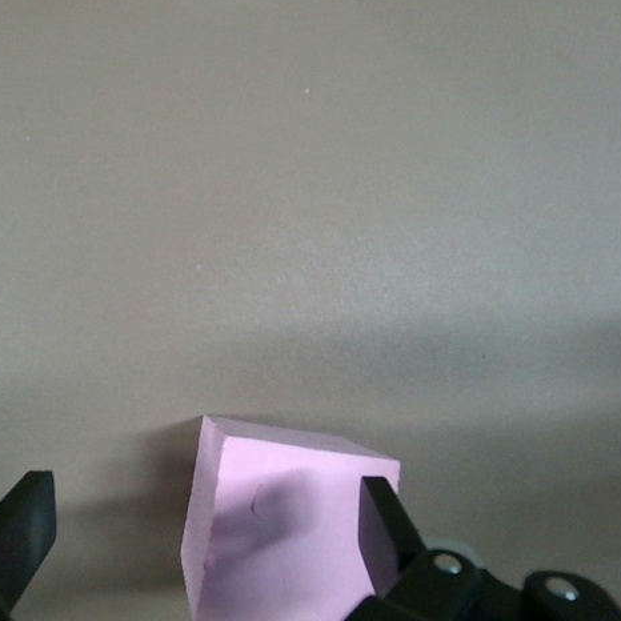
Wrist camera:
To aim directly at the pink matte foam cube, the end effector must shift, in its own camera frame, down.
With respect to the fingers, the pink matte foam cube is located on the right.
